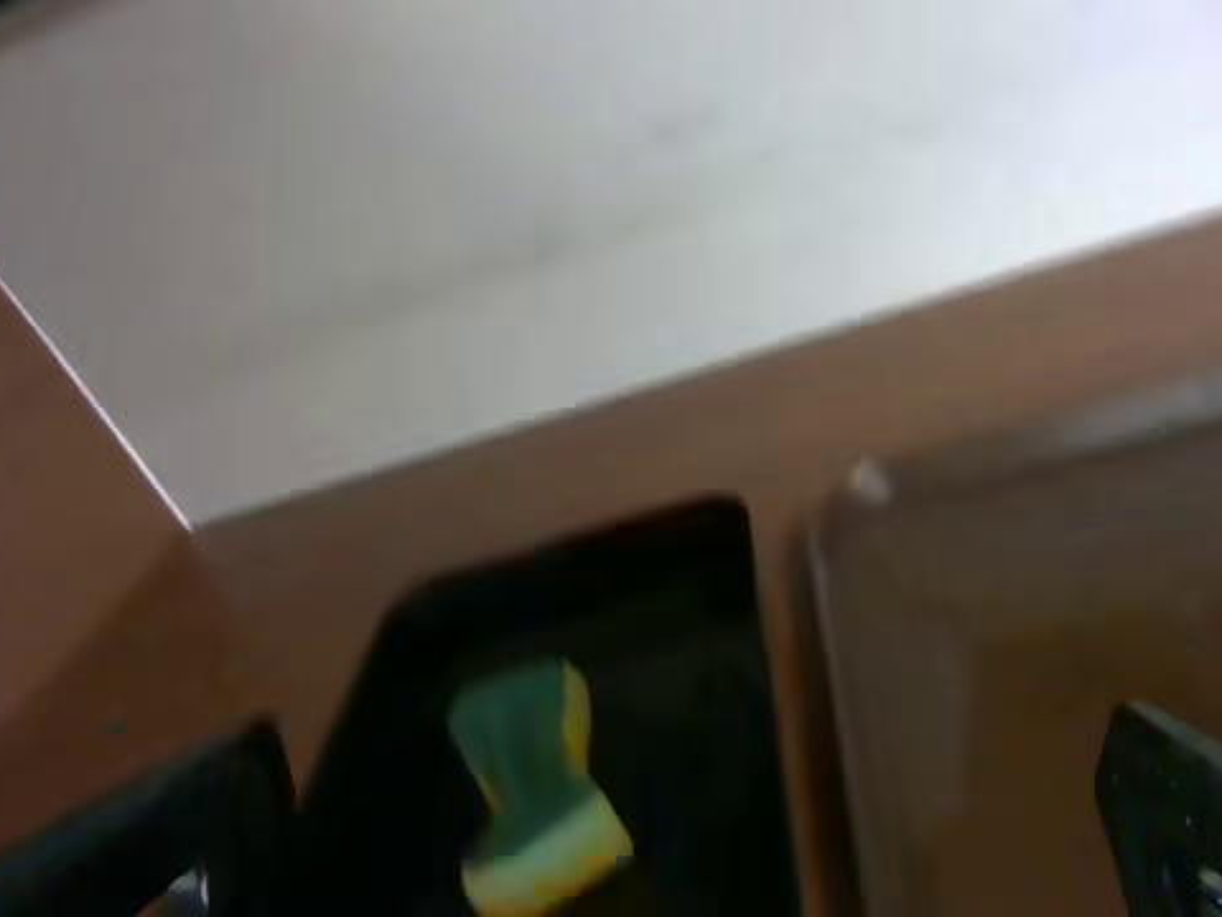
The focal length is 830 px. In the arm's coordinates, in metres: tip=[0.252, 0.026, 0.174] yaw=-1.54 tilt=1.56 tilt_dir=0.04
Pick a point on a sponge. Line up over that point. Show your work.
Sponge: at (553, 849)
Spot straight below the gripper: below the picture
Gap right in the picture: about -0.116 m
Gap up in the picture: about 0.143 m
Picture right, in the arm's axes = (cos(yaw), sin(yaw)) = (cos(-1.54), sin(-1.54)) = (0.031, -1.000)
Picture up, in the arm's axes = (-sin(yaw), cos(yaw)) = (1.000, 0.031)
Move = gap right * picture right + gap up * picture up = -0.116 * (0.031, -1.000) + 0.143 * (1.000, 0.031) = (0.139, 0.120) m
Goal = tip + move = (0.252, 0.026) + (0.139, 0.120) = (0.391, 0.146) m
Distance to move = sqrt(0.139^2 + 0.120^2) = 0.184 m
Lined up already (within 0.02 m)? 0.184 >= 0.02, so no
